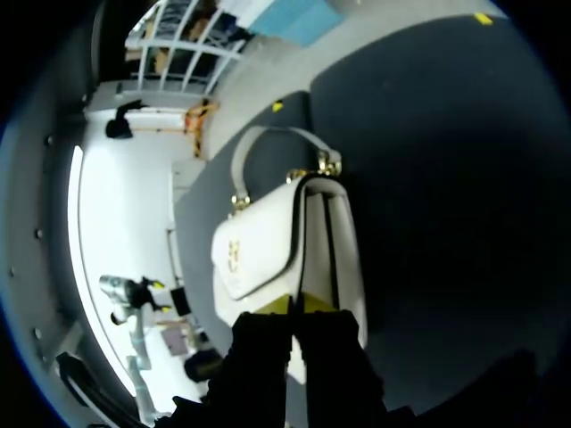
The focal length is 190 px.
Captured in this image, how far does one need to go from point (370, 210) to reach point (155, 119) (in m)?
3.58

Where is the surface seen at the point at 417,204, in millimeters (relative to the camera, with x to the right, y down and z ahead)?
(83, -11, 108)

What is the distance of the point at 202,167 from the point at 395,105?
3241 mm

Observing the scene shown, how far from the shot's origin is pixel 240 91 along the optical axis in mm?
1897

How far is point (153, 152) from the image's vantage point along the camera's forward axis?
227.0 cm

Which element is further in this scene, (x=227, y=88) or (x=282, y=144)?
(x=227, y=88)

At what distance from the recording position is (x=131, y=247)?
2142 mm

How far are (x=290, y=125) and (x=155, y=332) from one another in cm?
362.4

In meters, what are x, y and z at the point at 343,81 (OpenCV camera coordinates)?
(0.046, -0.130, 0.136)

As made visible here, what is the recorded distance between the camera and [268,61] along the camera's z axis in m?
1.44

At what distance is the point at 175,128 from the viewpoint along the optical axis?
2.48 metres

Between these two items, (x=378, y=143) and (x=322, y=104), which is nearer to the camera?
(x=378, y=143)

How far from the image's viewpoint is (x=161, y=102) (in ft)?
7.27

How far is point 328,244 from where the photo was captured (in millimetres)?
131

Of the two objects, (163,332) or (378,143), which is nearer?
(378,143)

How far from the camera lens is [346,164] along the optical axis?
14.8 cm

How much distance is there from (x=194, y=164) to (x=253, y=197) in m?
3.06
